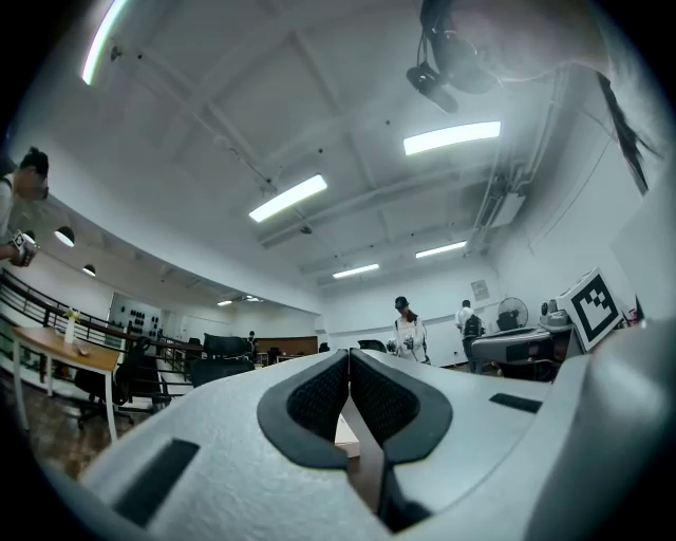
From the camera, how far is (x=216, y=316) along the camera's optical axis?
14.904ft

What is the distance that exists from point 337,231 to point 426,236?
2167mm

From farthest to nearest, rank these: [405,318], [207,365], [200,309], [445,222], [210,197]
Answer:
[200,309] → [445,222] → [210,197] → [405,318] → [207,365]

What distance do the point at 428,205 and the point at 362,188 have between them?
140.6 cm

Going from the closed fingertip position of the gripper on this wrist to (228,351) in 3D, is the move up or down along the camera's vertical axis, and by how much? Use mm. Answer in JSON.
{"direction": "down", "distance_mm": 539}

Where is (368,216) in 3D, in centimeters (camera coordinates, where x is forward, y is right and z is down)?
(318.5, 51.5, -112.8)

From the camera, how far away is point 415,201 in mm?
2839

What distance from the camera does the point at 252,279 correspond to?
10.333 feet

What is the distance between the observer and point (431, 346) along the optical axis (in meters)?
3.785

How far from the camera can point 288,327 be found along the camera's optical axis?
5.591 meters

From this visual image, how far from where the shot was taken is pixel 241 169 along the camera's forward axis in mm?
2111

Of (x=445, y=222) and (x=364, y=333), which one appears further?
(x=364, y=333)

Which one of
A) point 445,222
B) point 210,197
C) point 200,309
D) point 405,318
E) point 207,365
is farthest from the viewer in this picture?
point 200,309

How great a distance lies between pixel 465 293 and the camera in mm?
3791

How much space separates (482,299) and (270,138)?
19.218 ft

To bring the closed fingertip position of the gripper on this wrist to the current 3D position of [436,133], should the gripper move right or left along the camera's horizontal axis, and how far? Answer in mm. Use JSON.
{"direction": "right", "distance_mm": 935}

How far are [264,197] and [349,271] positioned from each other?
8.304 feet

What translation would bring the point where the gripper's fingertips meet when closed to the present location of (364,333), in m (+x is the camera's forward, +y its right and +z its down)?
(4.446, 0.640, 1.831)

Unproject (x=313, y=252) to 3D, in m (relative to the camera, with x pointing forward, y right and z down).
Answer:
(4.187, -0.800, -0.492)

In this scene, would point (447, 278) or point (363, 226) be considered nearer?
point (363, 226)

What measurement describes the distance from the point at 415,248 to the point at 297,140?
3.491m

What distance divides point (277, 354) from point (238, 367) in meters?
4.938

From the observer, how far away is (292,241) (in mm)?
3742

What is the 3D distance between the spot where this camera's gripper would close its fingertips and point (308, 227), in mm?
2553

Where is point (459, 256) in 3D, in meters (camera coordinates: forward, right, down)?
(4.076, 3.431, -0.418)

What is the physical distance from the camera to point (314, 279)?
534.0cm
